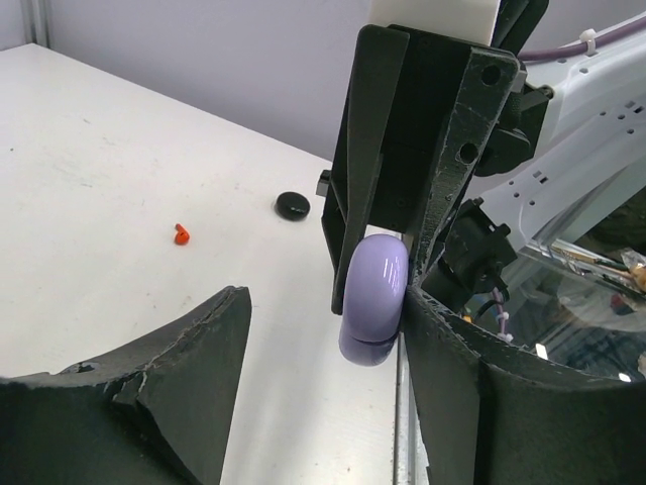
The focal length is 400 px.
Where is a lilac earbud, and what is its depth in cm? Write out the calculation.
Location: (378, 272)
Opposite edges: (361, 364), (385, 235)
Size in the image = sqrt((385 - 361)**2 + (364 - 235)**2) = 131 px
Actual size ~ 4.8 cm
Depth = focal length * actual size / size in the image = 400 * 4.8 / 131 = 14.7 cm
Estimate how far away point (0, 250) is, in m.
0.378
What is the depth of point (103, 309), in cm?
37.0
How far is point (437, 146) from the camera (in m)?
0.177
